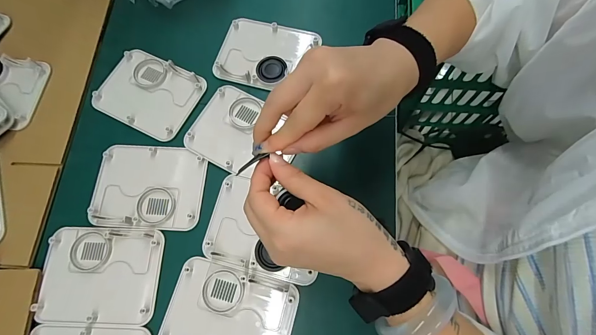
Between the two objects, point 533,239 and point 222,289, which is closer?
point 533,239

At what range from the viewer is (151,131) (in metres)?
0.385

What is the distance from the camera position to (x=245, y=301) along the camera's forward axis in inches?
12.59

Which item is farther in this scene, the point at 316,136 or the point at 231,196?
the point at 231,196

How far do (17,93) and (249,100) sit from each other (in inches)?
11.86

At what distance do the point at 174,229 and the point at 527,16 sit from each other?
0.396 meters

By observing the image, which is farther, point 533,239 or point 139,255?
point 139,255

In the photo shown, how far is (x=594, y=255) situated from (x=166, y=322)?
0.363 m

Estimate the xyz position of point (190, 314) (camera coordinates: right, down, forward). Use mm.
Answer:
(-109, 149, 315)

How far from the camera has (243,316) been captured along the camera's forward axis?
315 millimetres

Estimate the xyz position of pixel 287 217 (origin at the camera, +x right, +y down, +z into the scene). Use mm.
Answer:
(-7, 34, 215)

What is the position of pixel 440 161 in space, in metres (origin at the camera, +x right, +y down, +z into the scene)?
(0.230, -0.009, 0.509)

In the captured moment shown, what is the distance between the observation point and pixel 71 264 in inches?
13.10

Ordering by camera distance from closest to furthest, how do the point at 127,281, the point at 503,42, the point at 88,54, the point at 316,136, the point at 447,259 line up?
the point at 316,136 < the point at 503,42 < the point at 127,281 < the point at 447,259 < the point at 88,54

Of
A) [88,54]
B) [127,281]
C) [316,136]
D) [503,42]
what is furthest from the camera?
[88,54]

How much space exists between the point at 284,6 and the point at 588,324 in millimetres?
470

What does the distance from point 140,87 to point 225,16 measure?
0.505ft

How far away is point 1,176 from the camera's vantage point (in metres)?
0.367

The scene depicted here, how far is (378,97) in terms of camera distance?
0.751 ft

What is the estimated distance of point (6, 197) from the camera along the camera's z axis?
35.9 centimetres

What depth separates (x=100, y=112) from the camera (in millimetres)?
397

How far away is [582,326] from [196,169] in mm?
364

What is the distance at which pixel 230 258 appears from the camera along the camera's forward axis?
33.2 cm
